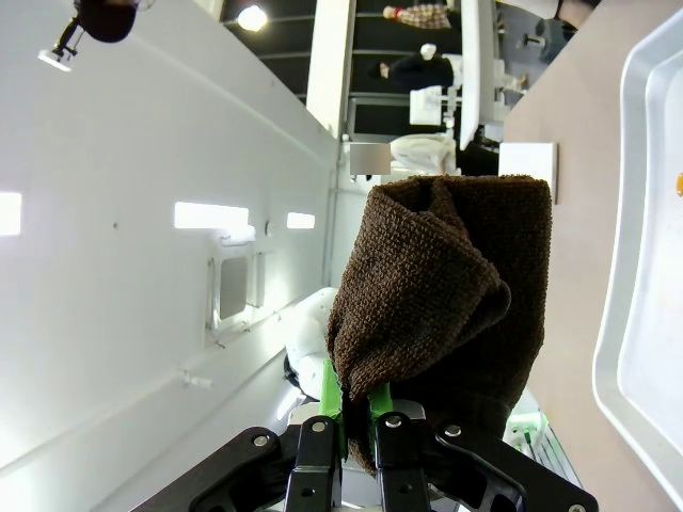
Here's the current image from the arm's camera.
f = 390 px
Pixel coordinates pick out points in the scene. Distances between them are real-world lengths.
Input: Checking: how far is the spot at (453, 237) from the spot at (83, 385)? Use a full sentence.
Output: The 3D distance between the spot at (453, 237) and the spot at (83, 385) comes to 226.8 centimetres.
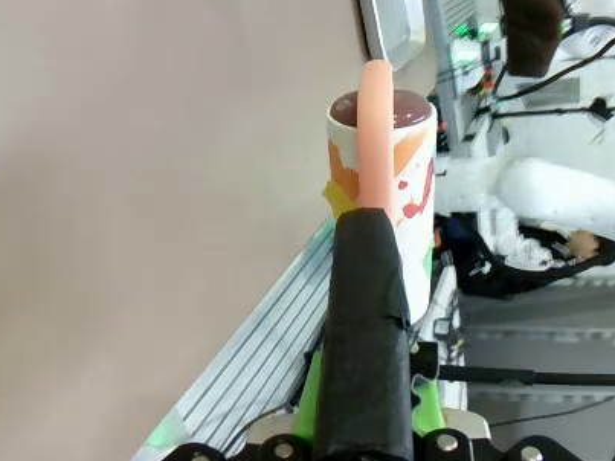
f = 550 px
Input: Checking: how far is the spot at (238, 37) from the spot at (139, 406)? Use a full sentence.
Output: The 3D distance between the spot at (238, 37) and the spot at (139, 406) comes to 32.7 centimetres.
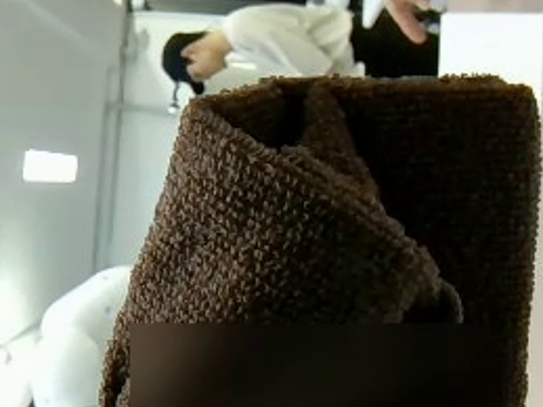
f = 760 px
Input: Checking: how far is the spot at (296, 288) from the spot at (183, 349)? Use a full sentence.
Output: The 3D distance between the spot at (296, 288) and the spot at (183, 349) comes to 1.7 centimetres.
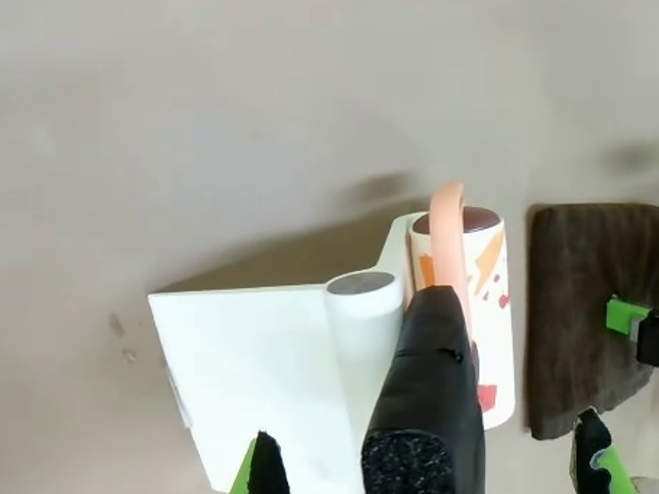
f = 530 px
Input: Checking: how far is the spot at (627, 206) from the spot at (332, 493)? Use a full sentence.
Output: The 3D distance between the spot at (627, 206) and the spot at (332, 493) comes to 29.0 centimetres.
